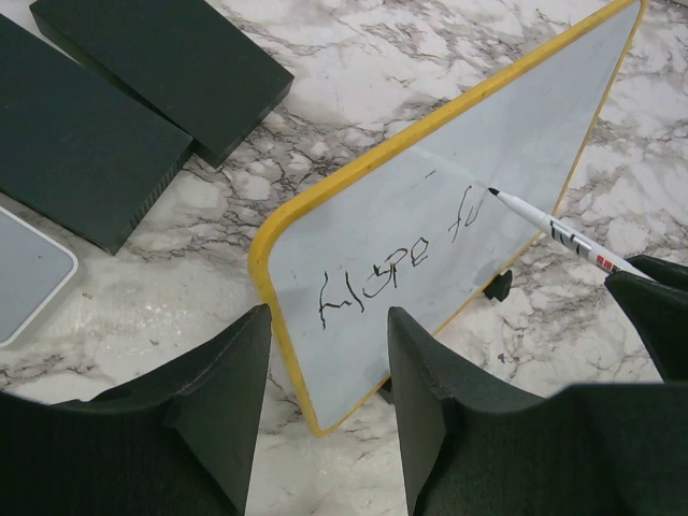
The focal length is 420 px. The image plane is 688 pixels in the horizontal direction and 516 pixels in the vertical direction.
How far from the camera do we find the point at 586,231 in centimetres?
46.1

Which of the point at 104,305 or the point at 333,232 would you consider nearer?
the point at 333,232

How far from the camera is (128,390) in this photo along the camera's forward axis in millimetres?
77

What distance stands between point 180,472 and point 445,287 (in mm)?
248

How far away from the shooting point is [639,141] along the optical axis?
0.531 meters

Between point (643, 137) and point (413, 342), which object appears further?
point (643, 137)

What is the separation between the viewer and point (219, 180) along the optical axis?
0.328 meters

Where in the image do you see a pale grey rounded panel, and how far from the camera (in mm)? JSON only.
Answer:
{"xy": [27, 270], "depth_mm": 252}

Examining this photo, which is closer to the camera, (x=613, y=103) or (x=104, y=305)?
(x=104, y=305)

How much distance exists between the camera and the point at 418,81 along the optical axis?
42.2 cm

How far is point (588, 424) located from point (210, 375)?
7.3 centimetres

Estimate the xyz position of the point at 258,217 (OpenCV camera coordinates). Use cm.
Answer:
(-7.0, -3.6, 33.3)

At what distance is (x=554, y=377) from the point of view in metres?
0.404

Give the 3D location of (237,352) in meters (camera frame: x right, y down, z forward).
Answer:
(-0.027, 0.022, 0.104)

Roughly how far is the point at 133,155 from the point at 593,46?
296 millimetres

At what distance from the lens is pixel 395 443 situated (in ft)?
1.096

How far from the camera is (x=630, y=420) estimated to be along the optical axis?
3.2cm

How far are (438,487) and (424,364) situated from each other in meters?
0.025
